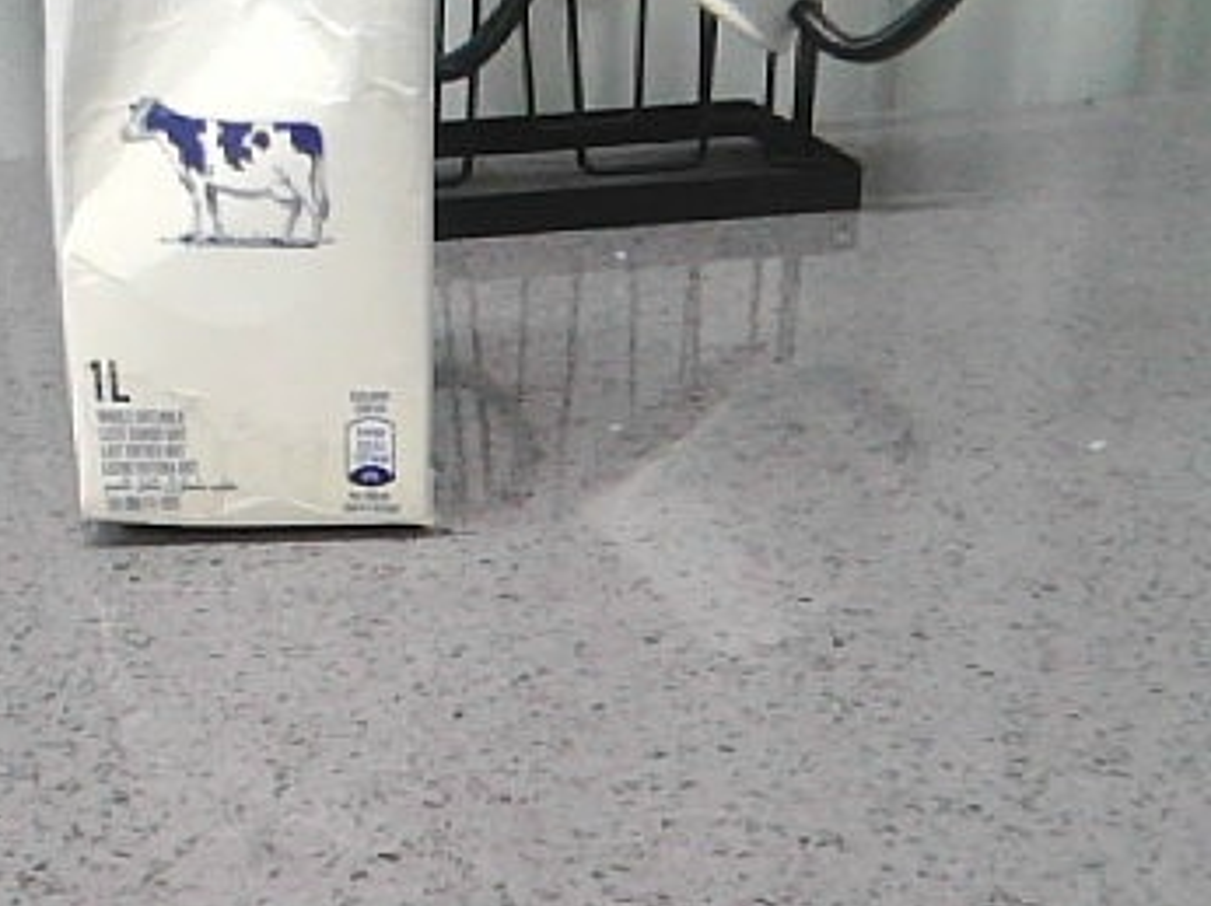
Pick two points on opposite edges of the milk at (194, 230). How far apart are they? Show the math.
True size ≈ 7.1 cm
Endpoints: (57, 230), (428, 230)
Size in pixels = 428 - 57 = 371 px
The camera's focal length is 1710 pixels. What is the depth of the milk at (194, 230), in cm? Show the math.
Distance = focal length × true size / size in pixels = 1710 × 7.1 / 371 = 32.7 cm
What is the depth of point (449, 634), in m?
0.319
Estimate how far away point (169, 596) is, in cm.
33.9
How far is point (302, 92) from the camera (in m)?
0.314
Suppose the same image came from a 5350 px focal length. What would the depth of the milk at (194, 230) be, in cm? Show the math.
Distance = focal length × true size / size in pixels = 5350 × 7.1 / 371 = 102.4 cm
